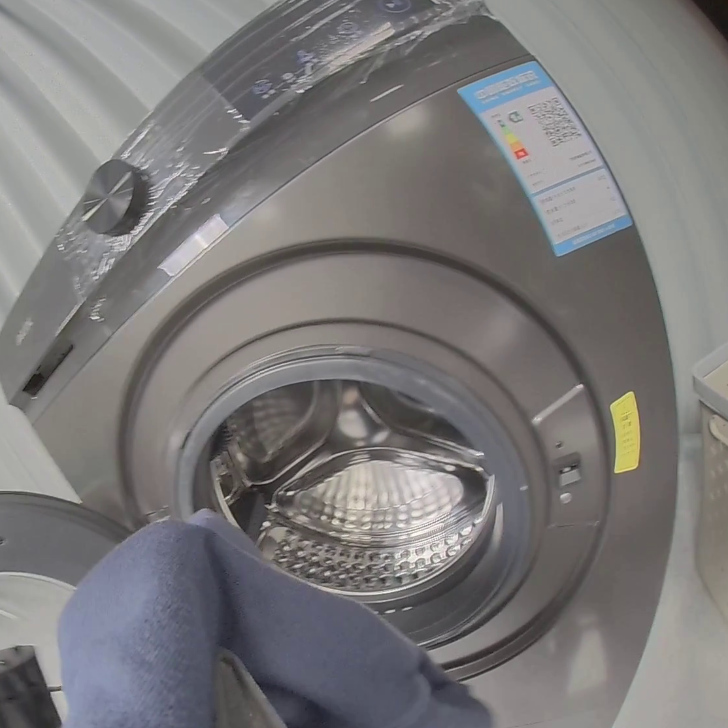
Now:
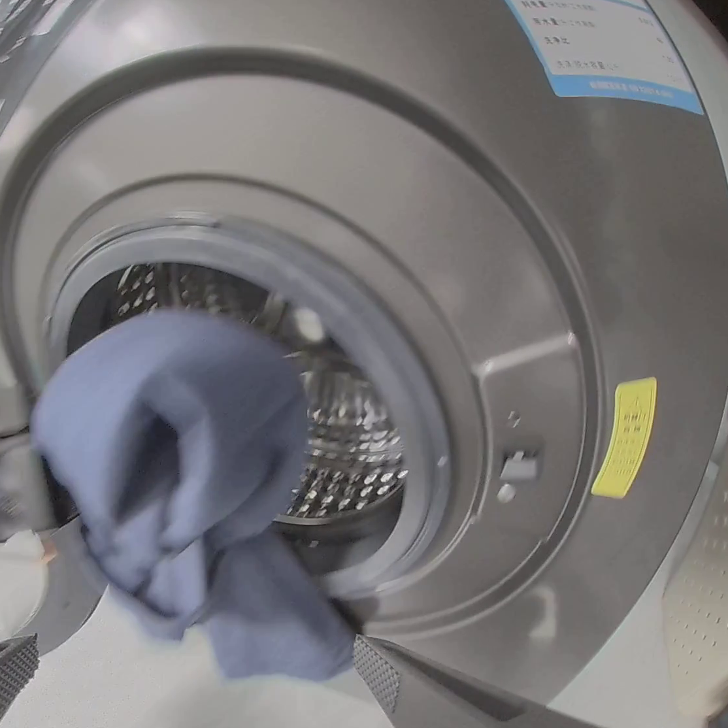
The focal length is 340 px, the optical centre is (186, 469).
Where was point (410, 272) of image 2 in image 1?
[488, 372]
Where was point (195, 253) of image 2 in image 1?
[351, 373]
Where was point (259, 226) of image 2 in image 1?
[395, 354]
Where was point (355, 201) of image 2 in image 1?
[455, 335]
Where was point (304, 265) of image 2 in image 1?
[427, 377]
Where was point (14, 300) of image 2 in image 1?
[138, 419]
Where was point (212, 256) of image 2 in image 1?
[363, 376]
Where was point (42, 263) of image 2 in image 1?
[185, 385]
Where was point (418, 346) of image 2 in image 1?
[498, 416]
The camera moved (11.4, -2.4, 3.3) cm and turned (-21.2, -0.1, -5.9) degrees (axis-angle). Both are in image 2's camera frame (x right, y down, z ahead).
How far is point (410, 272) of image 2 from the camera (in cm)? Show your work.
In image 1: (488, 372)
Lens distortion: too large to triangulate
Depth ~ 10.1 cm
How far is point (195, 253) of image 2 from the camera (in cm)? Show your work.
In image 1: (351, 373)
Lens distortion: too large to triangulate
Depth ~ 14.0 cm
